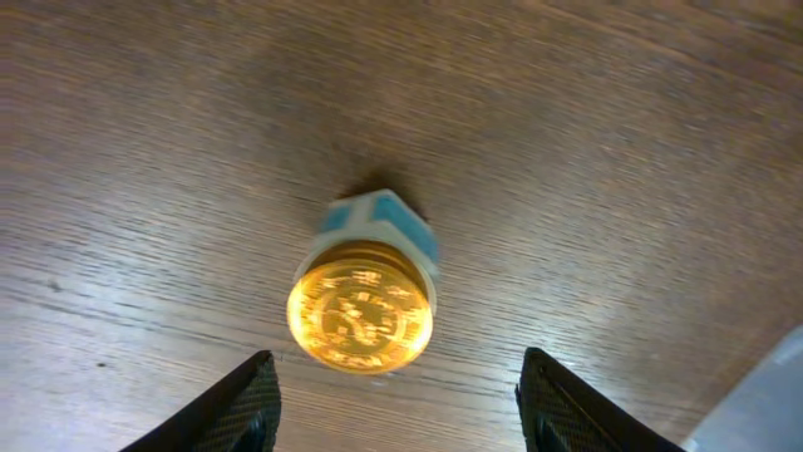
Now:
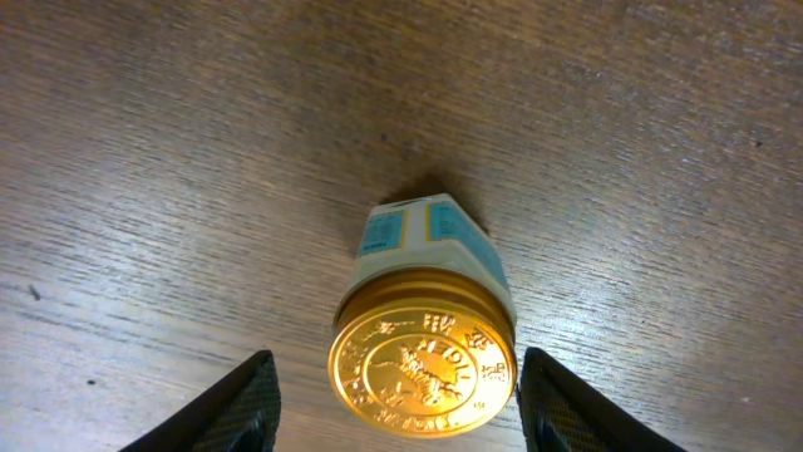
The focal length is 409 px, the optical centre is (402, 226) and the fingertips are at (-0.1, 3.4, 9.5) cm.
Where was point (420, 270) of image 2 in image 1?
[356, 241]
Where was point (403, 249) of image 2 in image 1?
[347, 229]
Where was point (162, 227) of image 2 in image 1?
[161, 225]
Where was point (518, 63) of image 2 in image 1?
[438, 85]
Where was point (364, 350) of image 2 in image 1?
[315, 302]
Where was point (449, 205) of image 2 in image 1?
[390, 197]
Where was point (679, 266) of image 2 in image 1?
[584, 243]
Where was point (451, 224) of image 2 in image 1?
[388, 210]
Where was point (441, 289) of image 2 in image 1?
[369, 253]
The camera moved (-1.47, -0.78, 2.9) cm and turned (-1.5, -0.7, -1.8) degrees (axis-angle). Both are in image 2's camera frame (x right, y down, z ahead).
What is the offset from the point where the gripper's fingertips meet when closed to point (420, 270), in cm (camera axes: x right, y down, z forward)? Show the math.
Same point in image 1: (356, 241)
Lens distortion: small
Without the rotation = (356, 241) rotated by (1.5, 0.7, 1.8) degrees = (361, 229)
Disparity in x = 361 - 420 = -59 px
Pixels from centre = 361 - 402 = -41 px
Depth = (focal length * move right - pixels from centre * move ahead) / disparity = (409 * (-1.47) - (-41) * 2.9) / (-59) = (-601.23 - (-118.9)) / (-59) = -482.33 / (-59) = 8.2 cm
Right of the camera = (x - centre x) * depth / focal length = (420 - 402) * 8.2 / 409 = 0.4 cm
Down from the camera = (y - centre y) * depth / focal length = (270 - 226) * 8.2 / 409 = 0.9 cm
From the fingertips = (right, down, depth) - fingertips = (0.4, 0.9, 8.2) - (-0.1, 3.4, 9.5) = (0.5, -2.5, -1.3) cm
Between the fingers? no
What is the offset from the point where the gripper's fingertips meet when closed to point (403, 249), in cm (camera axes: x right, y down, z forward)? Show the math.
Same point in image 1: (347, 229)
Lens distortion: small
Without the rotation = (347, 229) rotated by (1.5, 0.7, 1.8) degrees = (352, 217)
Disparity in x = 352 - 403 = -51 px
Pixels from centre = 352 - 402 = -50 px
Depth = (focal length * move right - pixels from centre * move ahead) / disparity = (409 * (-1.47) - (-50) * 2.9) / (-51) = (-601.23 - (-145)) / (-51) = -456.23 / (-51) = 8.9 cm
Right of the camera = (x - centre x) * depth / focal length = (403 - 402) * 8.9 / 409 = 0.0 cm
Down from the camera = (y - centre y) * depth / focal length = (249 - 226) * 8.9 / 409 = 0.5 cm
From the fingertips = (right, down, depth) - fingertips = (0.0, 0.5, 8.9) - (-0.1, 3.4, 9.5) = (0.1, -2.9, -0.6) cm
Between the fingers? no
